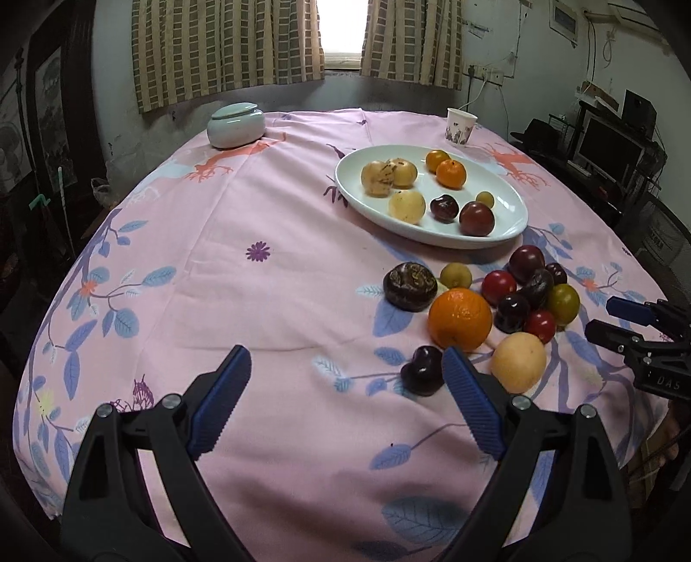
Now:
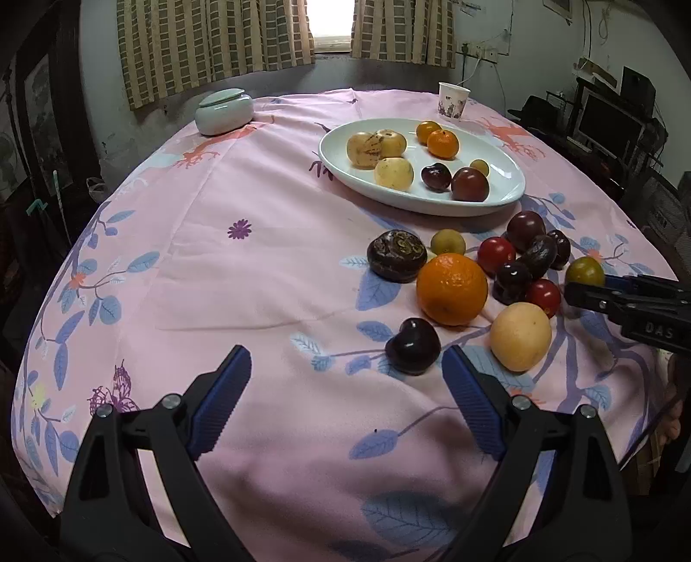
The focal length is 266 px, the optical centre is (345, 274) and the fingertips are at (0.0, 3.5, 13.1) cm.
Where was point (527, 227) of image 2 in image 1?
[528, 261]
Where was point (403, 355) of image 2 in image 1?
[416, 378]
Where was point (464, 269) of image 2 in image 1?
[472, 304]
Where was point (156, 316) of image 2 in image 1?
[175, 333]
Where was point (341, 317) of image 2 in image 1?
[360, 343]
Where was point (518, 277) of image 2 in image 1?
[517, 308]
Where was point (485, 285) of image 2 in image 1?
[490, 317]
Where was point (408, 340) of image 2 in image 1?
[422, 366]
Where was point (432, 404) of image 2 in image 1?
[442, 422]
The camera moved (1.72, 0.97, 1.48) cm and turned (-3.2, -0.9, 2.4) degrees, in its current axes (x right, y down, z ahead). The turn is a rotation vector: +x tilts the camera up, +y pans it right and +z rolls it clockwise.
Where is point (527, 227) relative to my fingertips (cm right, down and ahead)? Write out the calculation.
Same point in image 1: (528, 261)
Lens distortion: too large to triangulate
Depth by eye ≈ 19.3 cm
Right of the camera ≈ 16.2 cm
Down from the camera ≈ -4.1 cm
From the fingertips = (right, down, depth) - fingertips = (16.2, -4.1, 19.3) - (0.0, 3.5, 13.1) = (16.2, -7.6, 6.2) cm
Between the fingers? no
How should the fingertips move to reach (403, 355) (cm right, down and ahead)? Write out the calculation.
Same point in image 1: (416, 378)
Lens distortion: too large to triangulate
Depth by eye ≈ 13.8 cm
Right of the camera ≈ 3.2 cm
Down from the camera ≈ 4.4 cm
From the fingertips = (right, down, depth) - fingertips = (3.2, 4.4, 13.8) - (0.0, 3.5, 13.1) = (3.2, 0.9, 0.7) cm
Between the fingers? maybe
